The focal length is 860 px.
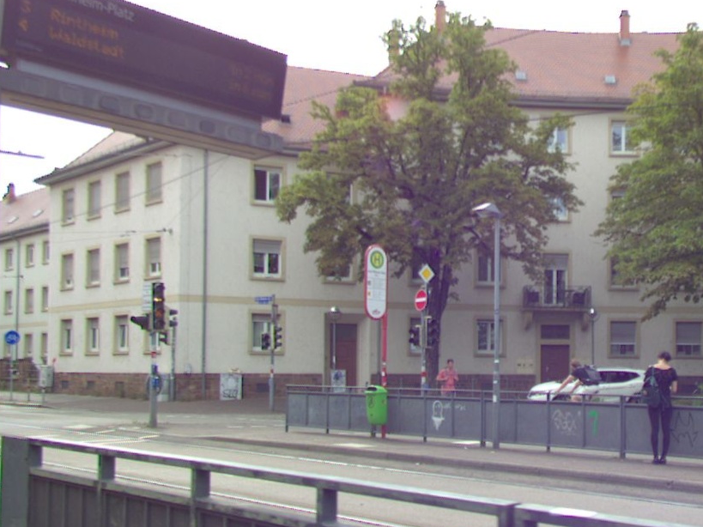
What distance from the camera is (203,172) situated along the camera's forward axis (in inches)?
1418

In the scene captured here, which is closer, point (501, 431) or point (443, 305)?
point (501, 431)

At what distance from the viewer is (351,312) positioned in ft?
122

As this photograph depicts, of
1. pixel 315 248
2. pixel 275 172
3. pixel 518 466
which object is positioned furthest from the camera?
pixel 275 172

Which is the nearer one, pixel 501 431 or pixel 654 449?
pixel 654 449

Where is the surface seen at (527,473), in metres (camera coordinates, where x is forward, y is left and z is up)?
(11.11, -2.36, -2.73)

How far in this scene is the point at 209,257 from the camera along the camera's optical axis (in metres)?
35.8

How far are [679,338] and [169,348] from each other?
21997 millimetres

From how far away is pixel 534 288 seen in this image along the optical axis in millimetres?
37972

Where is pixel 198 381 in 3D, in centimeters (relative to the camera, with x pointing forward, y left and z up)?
(3518, 592, -462)

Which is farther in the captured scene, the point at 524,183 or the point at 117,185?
the point at 117,185

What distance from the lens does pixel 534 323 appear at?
37868 mm

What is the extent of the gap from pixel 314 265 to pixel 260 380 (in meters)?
5.20

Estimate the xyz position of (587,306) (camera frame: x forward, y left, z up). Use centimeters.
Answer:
(3691, -1046, -185)

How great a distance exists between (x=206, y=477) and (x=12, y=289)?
56.1 m

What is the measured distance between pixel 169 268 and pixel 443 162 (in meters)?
12.0

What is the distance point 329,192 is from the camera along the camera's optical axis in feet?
101

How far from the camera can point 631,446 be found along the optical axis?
481 inches

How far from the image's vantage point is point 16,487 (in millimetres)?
11217

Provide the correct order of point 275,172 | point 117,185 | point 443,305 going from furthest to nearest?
point 117,185 > point 275,172 > point 443,305

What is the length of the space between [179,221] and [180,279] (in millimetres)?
2233

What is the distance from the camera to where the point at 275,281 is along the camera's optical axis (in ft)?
120

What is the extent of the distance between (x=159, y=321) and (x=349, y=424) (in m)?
5.90
